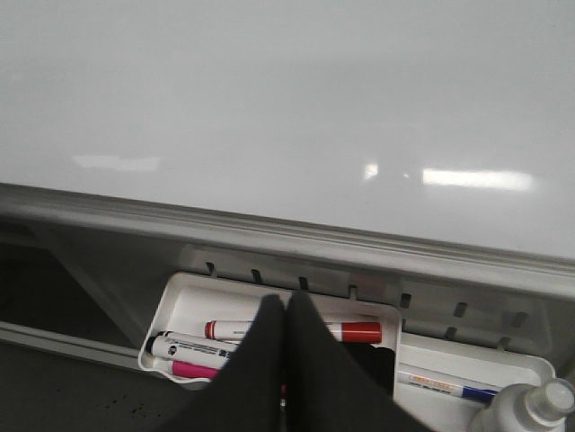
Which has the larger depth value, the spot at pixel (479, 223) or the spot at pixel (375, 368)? The spot at pixel (375, 368).
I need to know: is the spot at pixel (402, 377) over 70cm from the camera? No.
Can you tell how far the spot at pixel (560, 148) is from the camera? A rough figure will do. 20cm.
